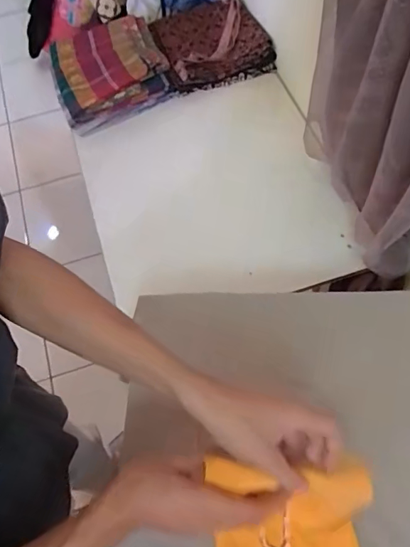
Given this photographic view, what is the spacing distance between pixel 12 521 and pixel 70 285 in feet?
0.799

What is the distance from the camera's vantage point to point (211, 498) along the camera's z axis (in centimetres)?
45.0

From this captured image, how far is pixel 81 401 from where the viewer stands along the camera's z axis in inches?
59.21

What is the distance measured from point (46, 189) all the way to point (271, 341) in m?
1.552

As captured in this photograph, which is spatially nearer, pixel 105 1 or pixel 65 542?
pixel 65 542

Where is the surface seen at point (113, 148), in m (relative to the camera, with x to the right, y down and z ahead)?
(-0.201, -0.274, 1.022)

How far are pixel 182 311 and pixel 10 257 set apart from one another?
0.315 metres

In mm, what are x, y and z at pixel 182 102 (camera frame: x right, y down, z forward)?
(-51, -394, 1071)

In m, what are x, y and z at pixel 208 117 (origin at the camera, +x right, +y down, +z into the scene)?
(0.008, -0.349, 1.044)

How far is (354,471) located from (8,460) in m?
0.349

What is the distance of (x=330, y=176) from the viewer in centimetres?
91.4

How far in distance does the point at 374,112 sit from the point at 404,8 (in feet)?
0.505

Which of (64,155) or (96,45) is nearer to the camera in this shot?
(96,45)

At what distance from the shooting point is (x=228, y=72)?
1.088 m

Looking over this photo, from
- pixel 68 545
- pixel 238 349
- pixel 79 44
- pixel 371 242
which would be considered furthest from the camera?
pixel 79 44

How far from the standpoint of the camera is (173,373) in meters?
0.440

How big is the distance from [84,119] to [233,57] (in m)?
0.386

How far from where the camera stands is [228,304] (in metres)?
0.704

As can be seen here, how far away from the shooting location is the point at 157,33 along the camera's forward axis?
1122 mm

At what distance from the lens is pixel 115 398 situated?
1556mm

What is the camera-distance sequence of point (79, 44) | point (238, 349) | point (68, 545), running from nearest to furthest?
point (68, 545) → point (238, 349) → point (79, 44)

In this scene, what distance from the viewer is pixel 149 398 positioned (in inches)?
24.27

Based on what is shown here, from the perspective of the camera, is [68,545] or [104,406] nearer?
[68,545]
